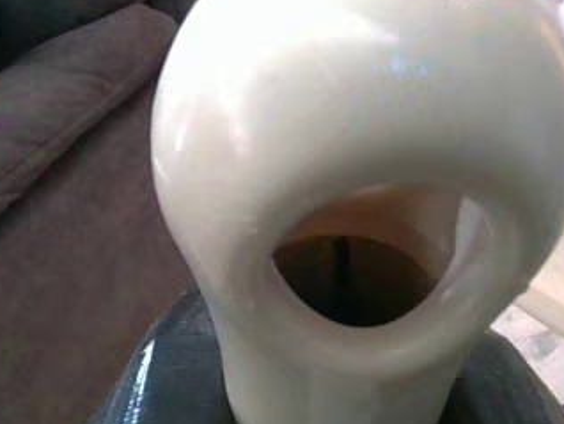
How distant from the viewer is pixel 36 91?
2.678ft

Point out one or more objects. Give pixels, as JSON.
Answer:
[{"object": "brush handle", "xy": [364, 194]}]

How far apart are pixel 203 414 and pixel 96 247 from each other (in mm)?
829

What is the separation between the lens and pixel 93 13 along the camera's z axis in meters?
0.887

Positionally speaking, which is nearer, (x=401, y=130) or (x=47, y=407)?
(x=401, y=130)

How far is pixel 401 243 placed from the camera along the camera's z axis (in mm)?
68

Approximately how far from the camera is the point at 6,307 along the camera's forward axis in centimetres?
78.6

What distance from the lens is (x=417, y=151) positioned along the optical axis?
7.4 cm

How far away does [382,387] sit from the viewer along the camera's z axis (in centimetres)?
5.9

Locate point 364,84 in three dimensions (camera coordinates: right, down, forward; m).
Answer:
(0.008, -0.012, 0.072)

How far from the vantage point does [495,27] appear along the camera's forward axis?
2.99 inches

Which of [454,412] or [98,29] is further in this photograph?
[98,29]

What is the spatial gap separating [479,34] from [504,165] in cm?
1.4

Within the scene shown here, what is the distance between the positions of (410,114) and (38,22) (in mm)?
894

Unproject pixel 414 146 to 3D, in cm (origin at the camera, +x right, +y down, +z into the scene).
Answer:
(1.3, -0.7, 7.4)

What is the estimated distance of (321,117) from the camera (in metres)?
0.072

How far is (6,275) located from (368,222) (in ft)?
2.559
